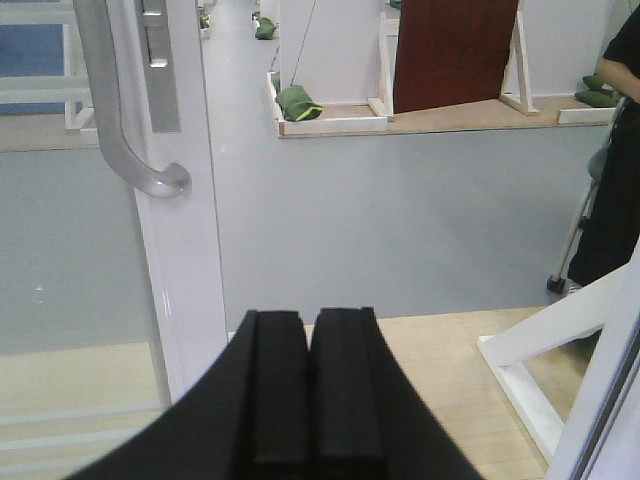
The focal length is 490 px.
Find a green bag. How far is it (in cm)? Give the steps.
Location: (294, 100)
Edge pixels: (285, 118), (307, 94)
Size in pixels = sqrt((307 - 285)**2 + (118 - 94)**2) = 33 px
Actual size ~ 19.2 cm
Distance = focal length * actual size / size in pixels = 490 * 19.2 / 33 = 285.1 cm
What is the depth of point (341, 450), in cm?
7.3
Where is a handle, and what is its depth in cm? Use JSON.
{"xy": [165, 184], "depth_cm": 46.1}
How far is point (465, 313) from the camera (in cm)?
144.3
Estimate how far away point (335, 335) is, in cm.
9.8
